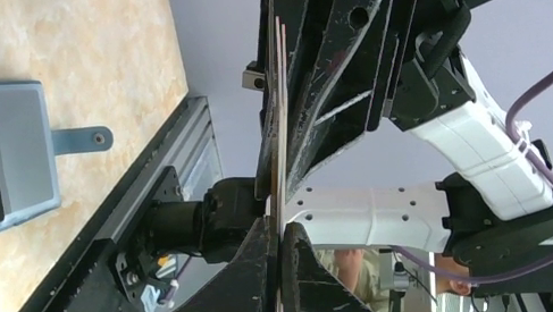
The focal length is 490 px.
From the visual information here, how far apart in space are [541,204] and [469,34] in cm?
35.0

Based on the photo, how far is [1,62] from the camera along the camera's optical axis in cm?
36.1

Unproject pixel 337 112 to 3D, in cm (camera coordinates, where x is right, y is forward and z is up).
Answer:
(3.0, 24.0, 2.1)

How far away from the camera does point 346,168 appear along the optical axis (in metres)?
0.860

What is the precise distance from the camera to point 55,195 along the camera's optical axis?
391mm

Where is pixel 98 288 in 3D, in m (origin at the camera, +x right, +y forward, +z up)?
(-0.171, 0.467, -0.128)

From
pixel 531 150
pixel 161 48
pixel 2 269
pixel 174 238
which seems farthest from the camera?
pixel 161 48

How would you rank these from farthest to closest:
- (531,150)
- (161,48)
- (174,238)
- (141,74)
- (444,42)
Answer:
(161,48) → (141,74) → (174,238) → (531,150) → (444,42)

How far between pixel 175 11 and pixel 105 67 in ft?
0.957

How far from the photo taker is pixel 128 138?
558mm

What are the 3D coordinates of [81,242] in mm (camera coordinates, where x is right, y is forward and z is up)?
(-180, 449, -80)

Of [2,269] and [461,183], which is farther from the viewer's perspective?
[461,183]

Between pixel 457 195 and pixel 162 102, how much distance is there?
390mm

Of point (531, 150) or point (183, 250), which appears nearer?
point (531, 150)

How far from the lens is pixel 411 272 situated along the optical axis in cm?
106.8

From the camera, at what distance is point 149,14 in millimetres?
633

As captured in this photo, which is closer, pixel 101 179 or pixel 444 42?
pixel 444 42

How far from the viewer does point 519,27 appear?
707 mm

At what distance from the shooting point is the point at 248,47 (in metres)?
0.789

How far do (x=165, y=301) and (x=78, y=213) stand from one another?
0.211 metres

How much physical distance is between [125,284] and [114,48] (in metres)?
0.253

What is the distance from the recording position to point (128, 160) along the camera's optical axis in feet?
1.823

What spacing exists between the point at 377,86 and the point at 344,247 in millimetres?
325
